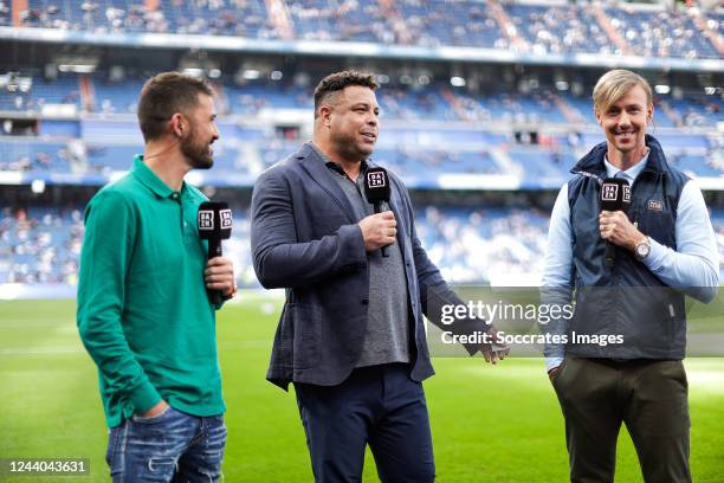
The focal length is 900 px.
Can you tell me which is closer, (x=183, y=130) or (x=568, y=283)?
(x=183, y=130)

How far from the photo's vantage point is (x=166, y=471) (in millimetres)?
2141

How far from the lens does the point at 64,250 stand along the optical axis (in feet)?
68.2

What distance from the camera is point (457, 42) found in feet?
87.6

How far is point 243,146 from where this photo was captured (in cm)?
2414

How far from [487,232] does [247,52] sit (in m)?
9.01

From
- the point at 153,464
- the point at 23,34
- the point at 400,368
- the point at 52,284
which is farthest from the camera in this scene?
the point at 23,34

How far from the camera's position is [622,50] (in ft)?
83.4

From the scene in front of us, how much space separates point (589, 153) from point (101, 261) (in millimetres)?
1526

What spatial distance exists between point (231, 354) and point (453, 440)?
474 centimetres

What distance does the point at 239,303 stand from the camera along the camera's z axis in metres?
16.6

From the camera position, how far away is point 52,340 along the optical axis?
37.1 feet

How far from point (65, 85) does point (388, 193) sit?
77.6ft

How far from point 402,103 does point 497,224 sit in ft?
16.2

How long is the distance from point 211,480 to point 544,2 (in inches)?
1079

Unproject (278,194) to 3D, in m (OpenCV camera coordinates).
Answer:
(-0.24, -0.13, 2.55)

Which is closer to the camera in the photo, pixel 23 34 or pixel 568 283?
pixel 568 283

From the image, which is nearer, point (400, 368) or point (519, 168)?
point (400, 368)

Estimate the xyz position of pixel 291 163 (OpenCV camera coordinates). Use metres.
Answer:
(-0.21, -0.23, 2.62)

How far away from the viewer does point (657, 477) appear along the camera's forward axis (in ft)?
8.48

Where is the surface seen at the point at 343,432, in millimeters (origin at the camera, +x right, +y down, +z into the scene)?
(-51, 528, 2480)

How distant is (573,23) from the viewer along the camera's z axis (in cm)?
2692

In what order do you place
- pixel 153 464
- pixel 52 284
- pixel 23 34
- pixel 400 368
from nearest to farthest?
pixel 153 464 < pixel 400 368 < pixel 52 284 < pixel 23 34
